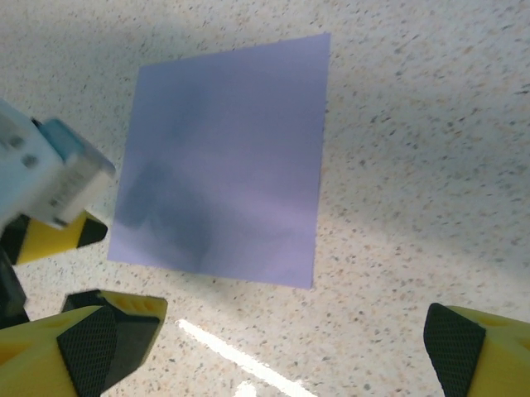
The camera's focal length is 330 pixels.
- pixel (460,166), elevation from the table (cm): 0.0
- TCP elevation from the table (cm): 13.4
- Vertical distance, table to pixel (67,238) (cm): 5.6
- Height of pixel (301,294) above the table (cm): 0.0
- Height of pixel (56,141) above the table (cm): 13.4
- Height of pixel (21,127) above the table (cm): 13.9
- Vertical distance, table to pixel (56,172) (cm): 13.2
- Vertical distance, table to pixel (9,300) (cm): 13.3
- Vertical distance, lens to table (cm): 22.5
